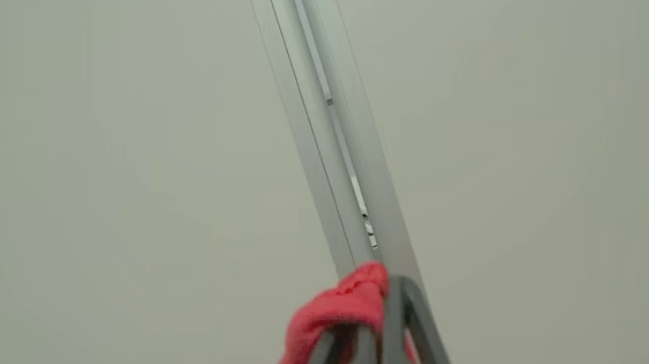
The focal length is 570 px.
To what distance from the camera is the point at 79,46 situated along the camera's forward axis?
23.56 inches

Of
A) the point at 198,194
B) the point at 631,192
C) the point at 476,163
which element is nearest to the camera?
the point at 631,192

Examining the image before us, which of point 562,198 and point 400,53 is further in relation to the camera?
point 400,53

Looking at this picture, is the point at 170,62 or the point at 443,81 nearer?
the point at 443,81

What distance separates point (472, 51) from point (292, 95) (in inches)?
6.33

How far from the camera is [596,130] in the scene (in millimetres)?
454

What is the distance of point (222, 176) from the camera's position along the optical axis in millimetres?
546

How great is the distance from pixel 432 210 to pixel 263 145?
0.537 ft

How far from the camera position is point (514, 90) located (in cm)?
47.7

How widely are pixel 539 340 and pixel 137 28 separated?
469mm

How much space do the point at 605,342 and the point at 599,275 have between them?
5.6cm

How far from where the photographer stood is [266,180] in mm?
531

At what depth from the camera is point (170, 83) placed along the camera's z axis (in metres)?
0.564

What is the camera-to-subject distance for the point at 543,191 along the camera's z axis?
0.469m

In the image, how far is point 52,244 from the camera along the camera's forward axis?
616 mm

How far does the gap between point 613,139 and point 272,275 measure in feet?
1.050

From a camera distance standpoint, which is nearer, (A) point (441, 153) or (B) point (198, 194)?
(A) point (441, 153)

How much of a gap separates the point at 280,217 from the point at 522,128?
22.7 cm

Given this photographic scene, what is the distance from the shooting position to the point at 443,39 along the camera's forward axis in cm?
50.0

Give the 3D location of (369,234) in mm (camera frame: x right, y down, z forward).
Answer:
(41, 47, 519)

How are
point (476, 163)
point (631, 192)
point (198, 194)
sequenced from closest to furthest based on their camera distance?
point (631, 192) → point (476, 163) → point (198, 194)

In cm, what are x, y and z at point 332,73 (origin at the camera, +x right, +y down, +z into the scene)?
(0.8, -9.4, 51.2)

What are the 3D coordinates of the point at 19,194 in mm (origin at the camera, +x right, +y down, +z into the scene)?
(-320, 15, 627)
